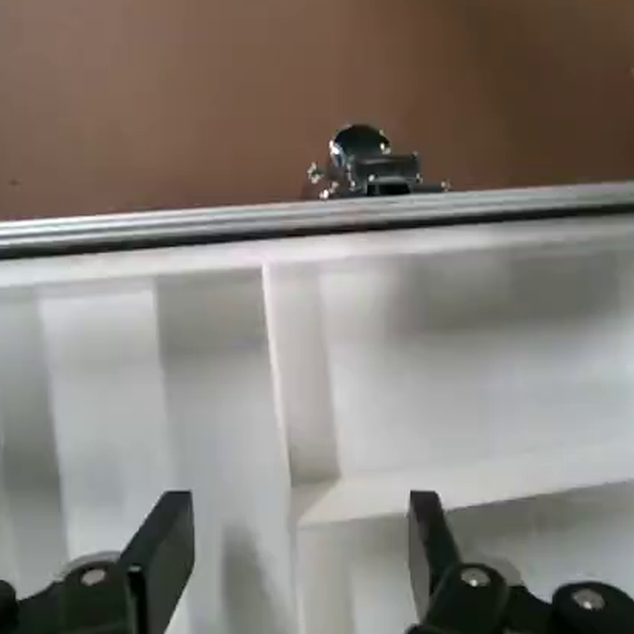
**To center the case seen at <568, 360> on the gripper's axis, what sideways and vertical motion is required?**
Move the gripper 0.085 m to the right and 0.033 m up.

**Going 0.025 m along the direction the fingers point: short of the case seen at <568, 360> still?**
yes

